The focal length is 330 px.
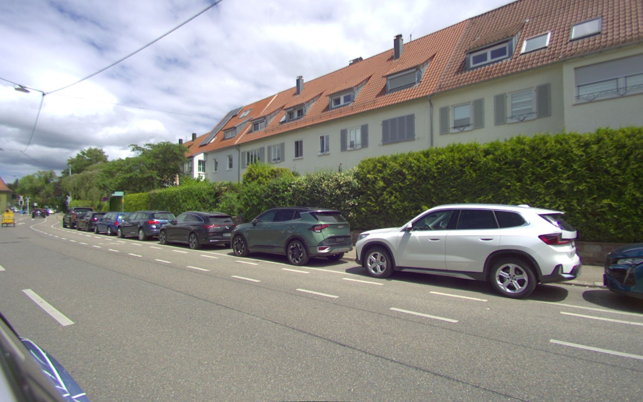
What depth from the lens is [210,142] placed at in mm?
38540

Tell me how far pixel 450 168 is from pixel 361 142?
1277 centimetres

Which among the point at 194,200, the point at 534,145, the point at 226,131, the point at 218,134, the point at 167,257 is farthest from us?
the point at 218,134

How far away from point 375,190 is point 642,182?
692 cm

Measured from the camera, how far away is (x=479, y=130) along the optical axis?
17394 mm

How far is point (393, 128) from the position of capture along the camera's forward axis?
20901mm

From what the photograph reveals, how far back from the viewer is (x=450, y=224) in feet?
21.4

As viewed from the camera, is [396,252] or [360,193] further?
[360,193]

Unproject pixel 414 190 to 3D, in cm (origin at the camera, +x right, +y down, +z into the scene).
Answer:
(322, -32, 1103)

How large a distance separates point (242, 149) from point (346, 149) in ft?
42.2

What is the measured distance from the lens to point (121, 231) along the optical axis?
18.3 m

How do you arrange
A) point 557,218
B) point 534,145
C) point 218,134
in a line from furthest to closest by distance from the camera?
point 218,134 > point 534,145 > point 557,218

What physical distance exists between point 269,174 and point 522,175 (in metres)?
10.6

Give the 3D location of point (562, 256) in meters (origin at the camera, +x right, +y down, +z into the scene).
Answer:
(4.00, 0.90, 5.42)

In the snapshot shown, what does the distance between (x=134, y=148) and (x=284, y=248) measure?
33.0m

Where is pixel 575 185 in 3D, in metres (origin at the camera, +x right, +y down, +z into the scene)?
(6.52, -0.36, 8.42)

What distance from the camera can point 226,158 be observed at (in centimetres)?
3424

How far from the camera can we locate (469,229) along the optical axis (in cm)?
631

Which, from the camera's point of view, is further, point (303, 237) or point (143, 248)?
point (143, 248)

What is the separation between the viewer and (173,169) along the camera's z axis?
32.8 metres

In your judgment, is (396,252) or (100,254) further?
(100,254)

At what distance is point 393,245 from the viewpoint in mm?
7290

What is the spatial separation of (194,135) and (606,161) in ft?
183
